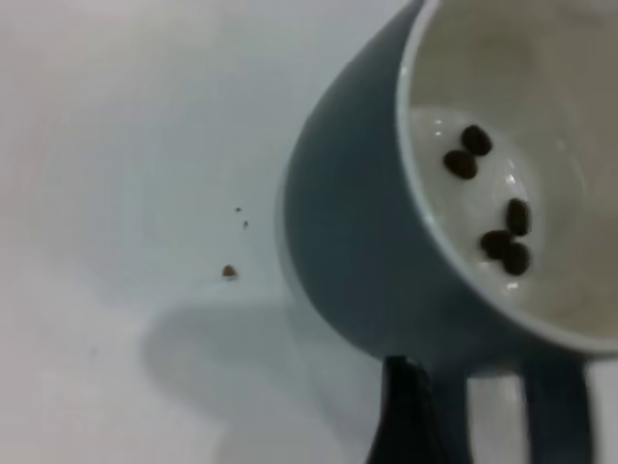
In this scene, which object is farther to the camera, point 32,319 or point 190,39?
point 190,39

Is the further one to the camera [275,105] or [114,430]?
[275,105]

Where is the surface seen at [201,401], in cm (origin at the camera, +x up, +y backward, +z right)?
(-4.8, -17.0, -3.0)

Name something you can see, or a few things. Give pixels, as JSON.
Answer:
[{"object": "grey cup", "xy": [386, 243]}]

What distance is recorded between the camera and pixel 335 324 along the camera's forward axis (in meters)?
0.173

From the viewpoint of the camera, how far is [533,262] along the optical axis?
0.640ft

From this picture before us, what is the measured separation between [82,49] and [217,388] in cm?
10.7

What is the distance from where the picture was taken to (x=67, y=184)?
0.168m

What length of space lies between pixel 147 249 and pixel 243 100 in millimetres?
55

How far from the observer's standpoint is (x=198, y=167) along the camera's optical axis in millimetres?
178

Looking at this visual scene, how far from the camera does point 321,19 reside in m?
0.193

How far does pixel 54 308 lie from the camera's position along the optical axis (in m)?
0.164

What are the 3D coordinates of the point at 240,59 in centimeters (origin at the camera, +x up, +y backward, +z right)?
(5.6, -18.5, -2.0)

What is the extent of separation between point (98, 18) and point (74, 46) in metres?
0.012

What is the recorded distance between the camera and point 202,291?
17.4 centimetres

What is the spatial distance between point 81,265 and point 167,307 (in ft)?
0.087

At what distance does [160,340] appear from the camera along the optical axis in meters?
0.169
